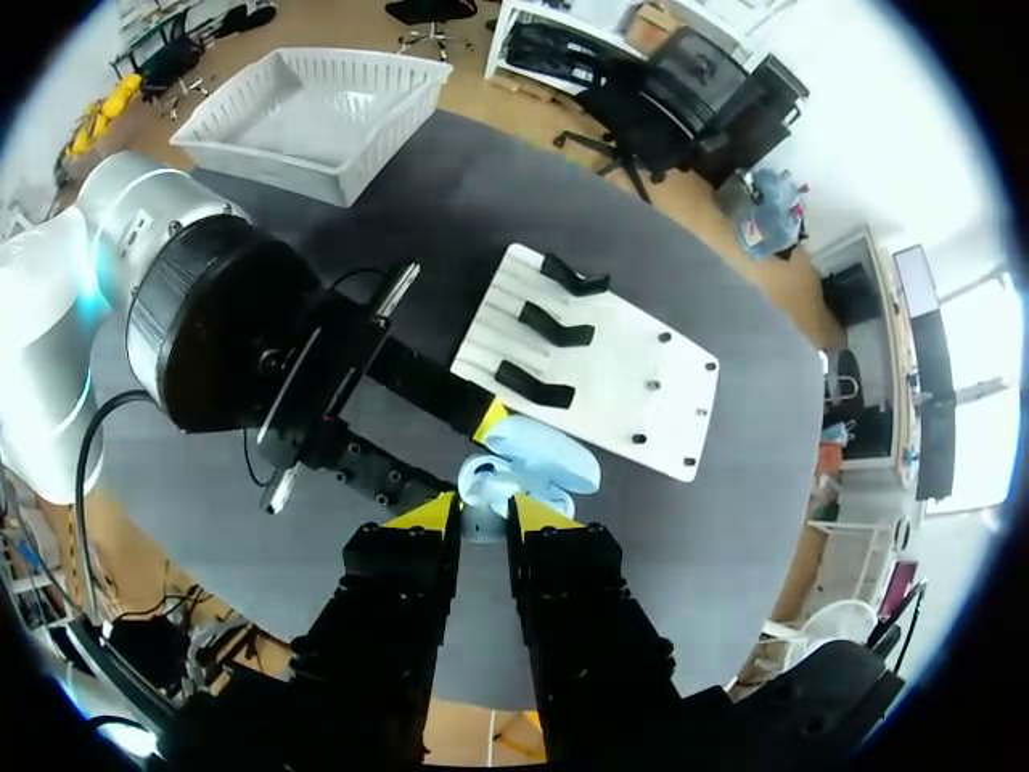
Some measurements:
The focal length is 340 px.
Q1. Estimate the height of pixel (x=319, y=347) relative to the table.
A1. 175 millimeters

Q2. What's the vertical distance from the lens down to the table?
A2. 306 millimeters

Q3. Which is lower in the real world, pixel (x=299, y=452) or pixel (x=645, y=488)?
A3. pixel (x=645, y=488)

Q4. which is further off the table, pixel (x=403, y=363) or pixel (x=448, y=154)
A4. pixel (x=403, y=363)

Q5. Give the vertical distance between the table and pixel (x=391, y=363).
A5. 166 millimeters

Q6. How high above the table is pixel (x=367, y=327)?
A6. 175 millimeters

